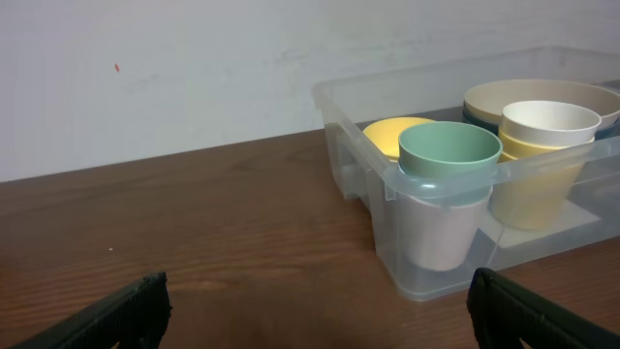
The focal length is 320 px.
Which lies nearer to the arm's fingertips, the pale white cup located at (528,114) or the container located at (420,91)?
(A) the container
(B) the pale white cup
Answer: B
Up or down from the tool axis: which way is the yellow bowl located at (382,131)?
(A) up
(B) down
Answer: B
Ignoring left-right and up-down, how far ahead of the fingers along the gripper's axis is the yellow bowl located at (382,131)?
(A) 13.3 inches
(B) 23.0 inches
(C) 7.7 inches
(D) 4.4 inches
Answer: A
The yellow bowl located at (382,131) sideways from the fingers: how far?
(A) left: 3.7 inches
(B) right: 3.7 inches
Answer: B
